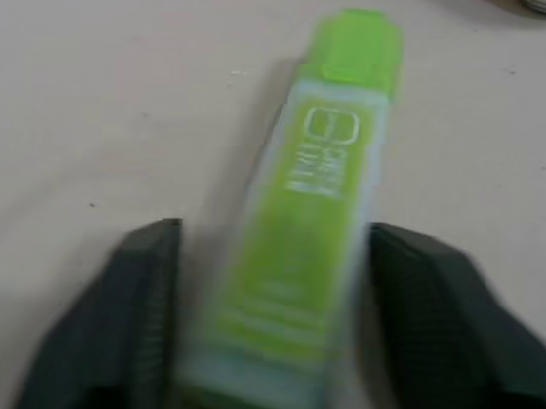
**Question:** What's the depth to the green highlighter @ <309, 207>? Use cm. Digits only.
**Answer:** 9.7

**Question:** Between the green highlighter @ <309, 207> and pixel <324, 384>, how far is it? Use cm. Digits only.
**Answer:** 3.4

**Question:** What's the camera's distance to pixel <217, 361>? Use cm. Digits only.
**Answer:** 7.9

